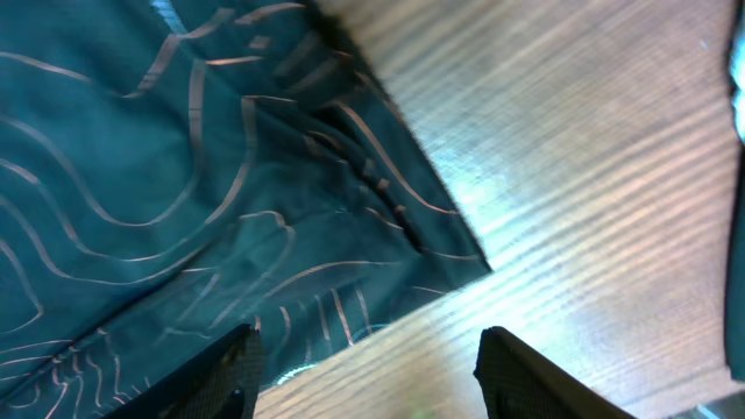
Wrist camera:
**At what distance from the camera does the dark garment @ 224,197 appear? A rough figure will do.**
approx. 15 centimetres

**How far must the arm move sideways so the gripper is aligned with the dark garment @ 224,197? A rough figure will do.**
left 6 centimetres

